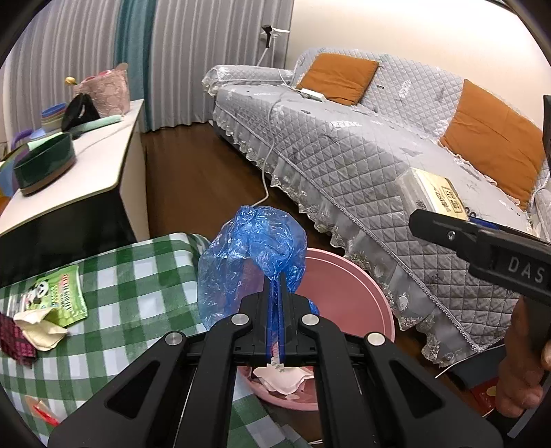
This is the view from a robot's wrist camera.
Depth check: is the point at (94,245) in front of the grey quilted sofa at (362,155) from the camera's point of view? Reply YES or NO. YES.
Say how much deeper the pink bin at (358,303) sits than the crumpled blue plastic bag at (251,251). 197 mm.
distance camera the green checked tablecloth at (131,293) 202 mm.
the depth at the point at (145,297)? 204 mm.
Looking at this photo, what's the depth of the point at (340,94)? 1024 mm.
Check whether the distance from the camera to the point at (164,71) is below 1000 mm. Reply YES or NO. NO.
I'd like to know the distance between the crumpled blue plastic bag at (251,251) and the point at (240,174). 1046 mm.
